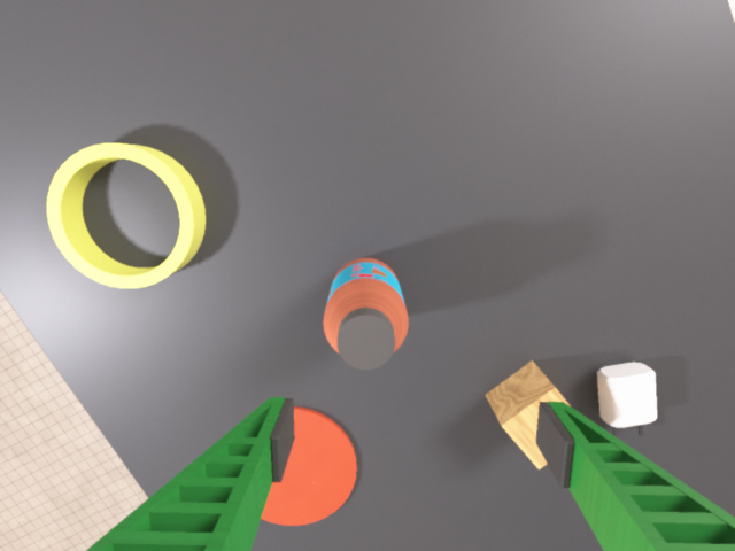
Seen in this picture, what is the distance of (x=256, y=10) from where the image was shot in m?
0.298

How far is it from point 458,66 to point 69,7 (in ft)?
0.812

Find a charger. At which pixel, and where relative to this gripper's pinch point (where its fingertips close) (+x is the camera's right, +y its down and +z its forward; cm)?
[627, 396], offset (17.0, 4.6, 20.5)

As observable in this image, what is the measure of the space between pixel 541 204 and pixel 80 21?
321 millimetres

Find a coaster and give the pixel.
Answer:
(312, 472)

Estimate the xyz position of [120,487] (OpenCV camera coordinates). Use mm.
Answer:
(-746, 639, 1433)

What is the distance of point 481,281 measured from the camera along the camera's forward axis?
34.0cm

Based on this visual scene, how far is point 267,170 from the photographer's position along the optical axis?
321mm

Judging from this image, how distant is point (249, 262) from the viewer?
1.100ft

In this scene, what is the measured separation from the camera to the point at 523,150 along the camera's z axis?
319mm

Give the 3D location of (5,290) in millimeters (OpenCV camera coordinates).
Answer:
(-258, 11, 339)

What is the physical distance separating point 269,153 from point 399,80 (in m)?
0.098

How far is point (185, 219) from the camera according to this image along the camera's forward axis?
0.304 meters

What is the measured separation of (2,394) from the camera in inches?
53.58

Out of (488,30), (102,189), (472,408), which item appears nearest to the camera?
(488,30)

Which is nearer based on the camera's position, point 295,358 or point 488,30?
point 488,30

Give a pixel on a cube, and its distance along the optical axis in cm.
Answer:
[523,406], 31.8 cm

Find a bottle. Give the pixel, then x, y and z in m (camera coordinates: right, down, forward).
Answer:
(365, 313), at (-0.001, 0.020, 0.241)

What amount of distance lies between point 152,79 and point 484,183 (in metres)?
0.228

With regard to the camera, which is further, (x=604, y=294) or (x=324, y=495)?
(x=324, y=495)

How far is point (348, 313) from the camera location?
252 mm
